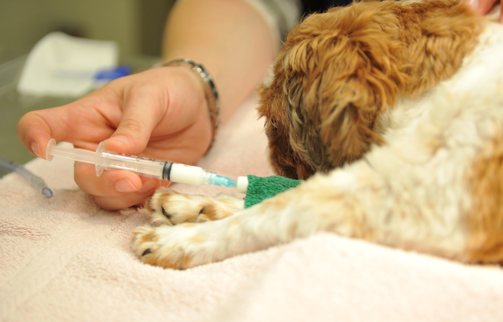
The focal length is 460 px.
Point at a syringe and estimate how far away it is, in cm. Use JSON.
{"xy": [140, 166], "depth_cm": 26.2}
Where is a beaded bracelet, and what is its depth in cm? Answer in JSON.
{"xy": [207, 91], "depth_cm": 36.6}
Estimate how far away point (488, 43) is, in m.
0.230
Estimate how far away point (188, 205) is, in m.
0.248
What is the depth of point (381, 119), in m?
0.231
